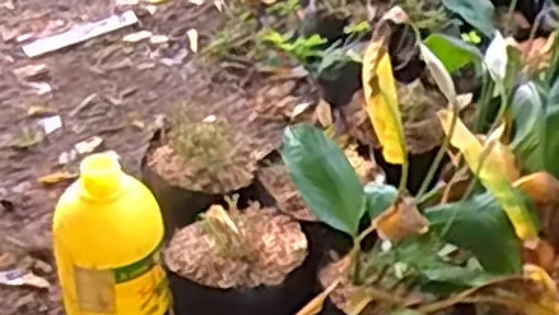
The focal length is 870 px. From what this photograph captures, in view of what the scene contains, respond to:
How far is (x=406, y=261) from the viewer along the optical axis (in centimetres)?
88.7

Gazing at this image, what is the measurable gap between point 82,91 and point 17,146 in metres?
0.166

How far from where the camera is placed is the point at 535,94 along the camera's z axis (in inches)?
38.14

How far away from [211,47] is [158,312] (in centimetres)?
62.1

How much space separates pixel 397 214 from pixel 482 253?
5.13 inches

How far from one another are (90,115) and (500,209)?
2.605 ft

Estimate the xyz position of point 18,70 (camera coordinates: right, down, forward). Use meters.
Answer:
(-0.469, -0.157, 1.555)

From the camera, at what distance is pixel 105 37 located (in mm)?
1589

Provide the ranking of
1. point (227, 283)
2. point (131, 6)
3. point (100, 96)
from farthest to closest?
point (131, 6)
point (100, 96)
point (227, 283)

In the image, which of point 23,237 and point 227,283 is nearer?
point 227,283

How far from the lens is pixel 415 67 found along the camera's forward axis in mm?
1307

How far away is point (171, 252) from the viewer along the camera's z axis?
3.088 ft

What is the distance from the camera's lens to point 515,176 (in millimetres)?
919

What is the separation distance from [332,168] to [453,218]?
0.144 m

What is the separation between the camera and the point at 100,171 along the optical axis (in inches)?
37.80

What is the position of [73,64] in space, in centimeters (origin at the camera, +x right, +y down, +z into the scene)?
(-37.0, -16.7, 155.5)

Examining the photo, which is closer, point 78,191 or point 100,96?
point 78,191

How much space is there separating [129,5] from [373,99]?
981 mm

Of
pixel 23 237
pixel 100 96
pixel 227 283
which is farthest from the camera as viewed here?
pixel 100 96

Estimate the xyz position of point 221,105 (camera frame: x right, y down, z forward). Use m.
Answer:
(-0.096, -0.087, 1.446)

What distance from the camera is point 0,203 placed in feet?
4.169

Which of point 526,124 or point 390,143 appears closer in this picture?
point 390,143

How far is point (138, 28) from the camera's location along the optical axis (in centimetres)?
160.9
